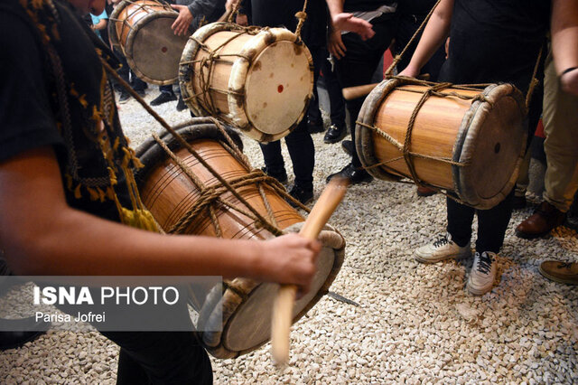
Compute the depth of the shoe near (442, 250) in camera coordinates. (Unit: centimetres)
189.9 centimetres
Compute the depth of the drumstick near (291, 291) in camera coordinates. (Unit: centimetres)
86.9 centimetres
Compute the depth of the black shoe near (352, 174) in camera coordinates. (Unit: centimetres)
249.7 centimetres
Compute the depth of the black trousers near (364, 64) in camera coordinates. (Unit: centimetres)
220.4 centimetres
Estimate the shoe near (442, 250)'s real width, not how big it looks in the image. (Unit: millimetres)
88 millimetres
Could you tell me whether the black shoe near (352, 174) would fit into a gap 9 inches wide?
yes
